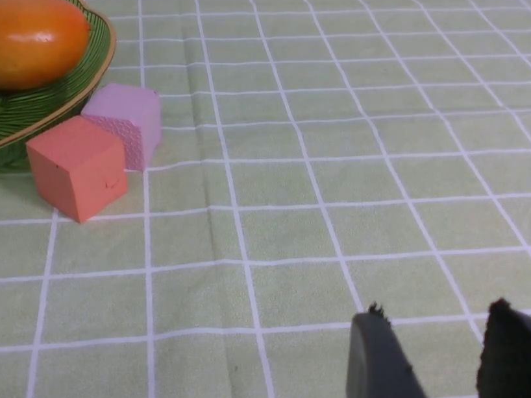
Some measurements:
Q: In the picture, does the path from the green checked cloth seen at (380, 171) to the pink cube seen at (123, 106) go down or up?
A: up
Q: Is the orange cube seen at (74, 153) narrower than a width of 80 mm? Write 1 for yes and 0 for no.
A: 1
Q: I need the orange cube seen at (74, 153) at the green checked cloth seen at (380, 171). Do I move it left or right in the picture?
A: right
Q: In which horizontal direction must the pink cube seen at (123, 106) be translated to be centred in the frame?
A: right
